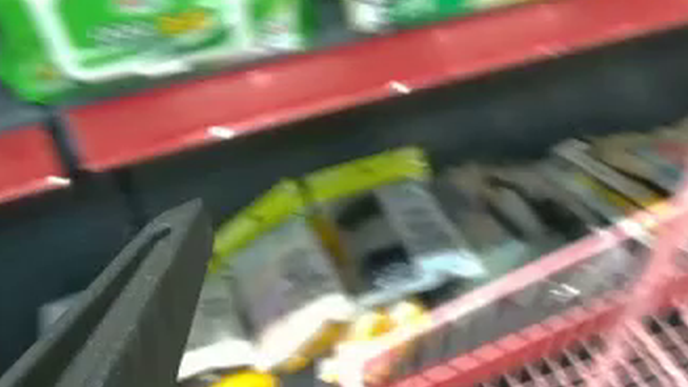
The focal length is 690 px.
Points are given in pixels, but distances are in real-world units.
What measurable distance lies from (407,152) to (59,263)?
461mm

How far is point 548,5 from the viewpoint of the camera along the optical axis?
54.3 cm

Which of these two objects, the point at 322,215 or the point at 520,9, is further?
the point at 322,215

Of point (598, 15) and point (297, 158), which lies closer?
point (598, 15)

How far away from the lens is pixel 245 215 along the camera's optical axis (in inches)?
36.20

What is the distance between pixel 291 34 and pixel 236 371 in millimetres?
455

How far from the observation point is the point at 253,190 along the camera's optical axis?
919mm

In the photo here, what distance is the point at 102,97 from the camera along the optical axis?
47.8 centimetres

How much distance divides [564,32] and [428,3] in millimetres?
121

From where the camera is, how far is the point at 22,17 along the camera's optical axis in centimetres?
43.6

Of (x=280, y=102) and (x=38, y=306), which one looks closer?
(x=280, y=102)

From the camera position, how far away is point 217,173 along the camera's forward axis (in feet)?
2.910

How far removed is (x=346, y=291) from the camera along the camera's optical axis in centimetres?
80.5

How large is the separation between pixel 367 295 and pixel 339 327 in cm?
4.9

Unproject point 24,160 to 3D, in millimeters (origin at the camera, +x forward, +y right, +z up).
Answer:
(481, -208, 20)

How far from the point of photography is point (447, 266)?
0.791 m

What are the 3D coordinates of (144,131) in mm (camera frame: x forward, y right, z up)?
(487, -133, 41)

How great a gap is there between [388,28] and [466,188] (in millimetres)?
479

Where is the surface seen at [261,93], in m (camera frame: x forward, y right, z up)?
(0.502, -0.056, 0.070)

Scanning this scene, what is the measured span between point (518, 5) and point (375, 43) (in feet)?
0.394

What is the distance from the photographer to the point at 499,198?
931 millimetres
